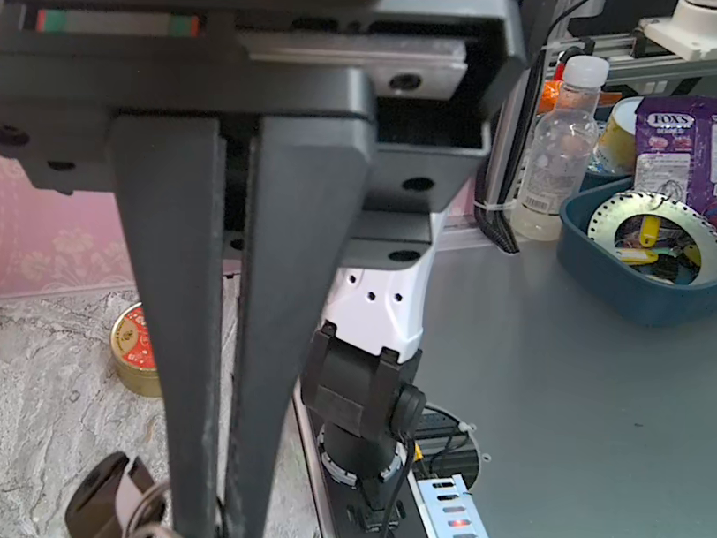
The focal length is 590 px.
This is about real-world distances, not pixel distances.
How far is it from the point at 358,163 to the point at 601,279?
26.62 inches

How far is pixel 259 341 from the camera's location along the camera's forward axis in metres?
0.10

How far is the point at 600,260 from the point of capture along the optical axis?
0.72 m

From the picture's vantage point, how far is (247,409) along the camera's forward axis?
0.320 ft

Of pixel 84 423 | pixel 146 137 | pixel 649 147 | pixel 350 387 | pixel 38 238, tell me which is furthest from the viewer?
pixel 649 147

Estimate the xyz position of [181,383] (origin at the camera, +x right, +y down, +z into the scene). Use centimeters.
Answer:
(-2.9, 1.8, 9.5)

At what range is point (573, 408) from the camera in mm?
634

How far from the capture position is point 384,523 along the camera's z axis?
47.4cm

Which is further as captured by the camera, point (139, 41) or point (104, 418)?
point (104, 418)

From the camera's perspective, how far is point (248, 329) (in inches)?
3.85

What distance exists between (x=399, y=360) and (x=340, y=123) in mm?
352

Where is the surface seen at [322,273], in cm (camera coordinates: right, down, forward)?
(-0.7, 0.1, 10.1)

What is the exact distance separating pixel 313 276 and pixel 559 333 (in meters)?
0.64

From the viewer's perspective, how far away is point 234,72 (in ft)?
0.33

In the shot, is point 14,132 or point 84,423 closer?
point 14,132

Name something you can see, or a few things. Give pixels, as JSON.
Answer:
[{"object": "black fob", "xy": [100, 524]}]

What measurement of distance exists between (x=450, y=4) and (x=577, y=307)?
664 mm

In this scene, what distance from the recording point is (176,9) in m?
0.10
